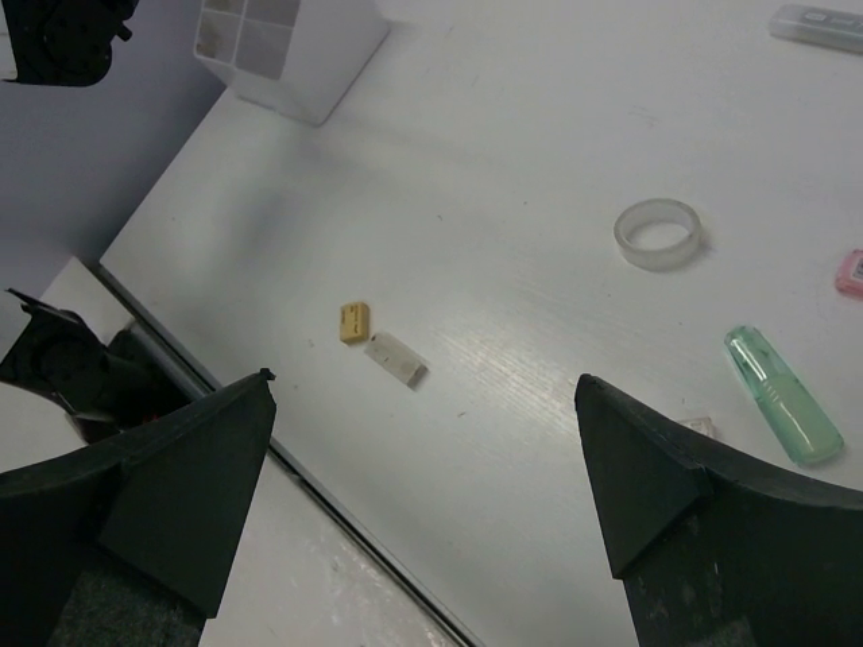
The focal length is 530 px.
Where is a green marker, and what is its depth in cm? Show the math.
Pixel: (782, 394)
Opposite edges: (728, 332), (827, 461)
Apparent span = sqrt((827 - 728)**2 + (461 - 332)**2) = 163 px
Real span ~ 8.7 cm
Depth = focal length * real span / apparent span = 530 * 8.7 / 163 = 28.3 cm
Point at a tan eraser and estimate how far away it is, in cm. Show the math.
Pixel: (355, 322)
Opposite edges: (354, 302), (354, 343)
Apparent span = 343 - 302 = 41 px
Real span ~ 3.6 cm
Depth = focal length * real span / apparent span = 530 * 3.6 / 41 = 46.5 cm
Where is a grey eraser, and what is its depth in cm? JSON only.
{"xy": [397, 359], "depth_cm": 41.8}
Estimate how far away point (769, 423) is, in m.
0.302
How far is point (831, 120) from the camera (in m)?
0.352
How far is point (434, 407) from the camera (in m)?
0.398
